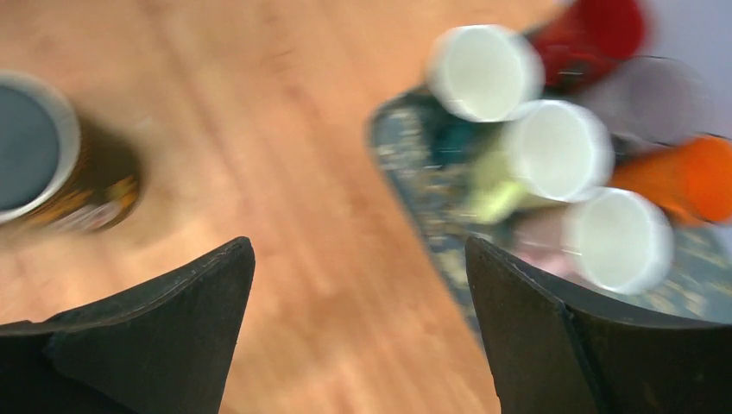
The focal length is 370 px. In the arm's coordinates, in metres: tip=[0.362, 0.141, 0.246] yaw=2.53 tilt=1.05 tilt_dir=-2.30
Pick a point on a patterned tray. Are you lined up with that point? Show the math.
Patterned tray: pixel (407, 121)
Going straight down, the gripper lands at: (312, 257)
Gap right in the picture: about 0.098 m
Gap up in the picture: about 0.146 m
Picture right, in the arm's axes = (cos(yaw), sin(yaw)) = (cos(2.53), sin(2.53)) = (-0.819, 0.574)
Picture up, in the arm's axes = (-sin(yaw), cos(yaw)) = (-0.574, -0.819)
Move = gap right * picture right + gap up * picture up = 0.098 * (-0.819, 0.574) + 0.146 * (-0.574, -0.819) = (-0.164, -0.063) m
Target = tip + move = (0.362, 0.141) + (-0.164, -0.063) = (0.198, 0.078) m
Distance to move = sqrt((-0.164)^2 + (-0.063)^2) = 0.176 m
Lined up (within 0.02 m)? 0.176 >= 0.02, so no
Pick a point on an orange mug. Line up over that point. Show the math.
Orange mug: pixel (679, 176)
Going straight down, the gripper lands at: (312, 257)
Gap right in the picture: about 0.332 m
Gap up in the picture: about 0.073 m
Picture right, in the arm's axes = (cos(yaw), sin(yaw)) = (cos(2.53), sin(2.53)) = (-0.819, 0.574)
Picture up, in the arm's axes = (-sin(yaw), cos(yaw)) = (-0.574, -0.819)
Move = gap right * picture right + gap up * picture up = 0.332 * (-0.819, 0.574) + 0.073 * (-0.574, -0.819) = (-0.314, 0.131) m
Target = tip + move = (0.362, 0.141) + (-0.314, 0.131) = (0.048, 0.272) m
Distance to move = sqrt((-0.314)^2 + 0.131^2) = 0.340 m
Lined up before moving (within 0.02 m)? 0.340 >= 0.02, so no
